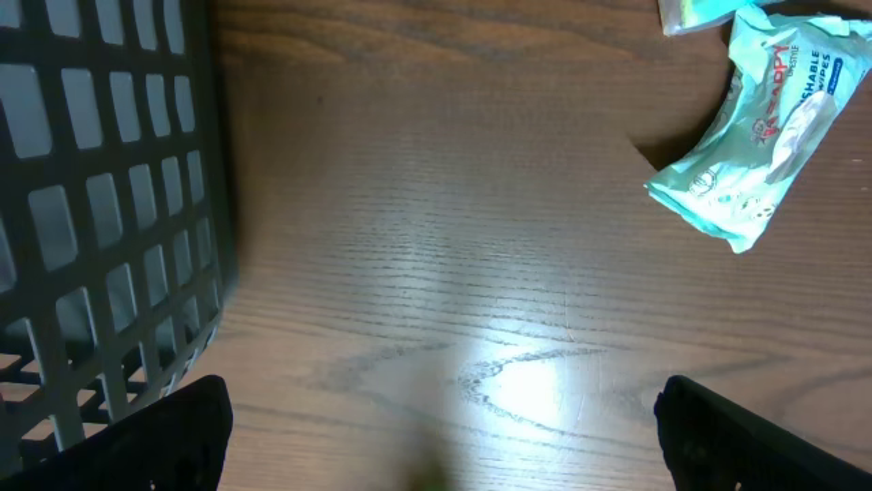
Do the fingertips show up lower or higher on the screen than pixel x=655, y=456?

Higher.

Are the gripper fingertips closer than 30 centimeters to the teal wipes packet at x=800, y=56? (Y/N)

Y.

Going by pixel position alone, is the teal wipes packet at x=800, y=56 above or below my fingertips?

Above.

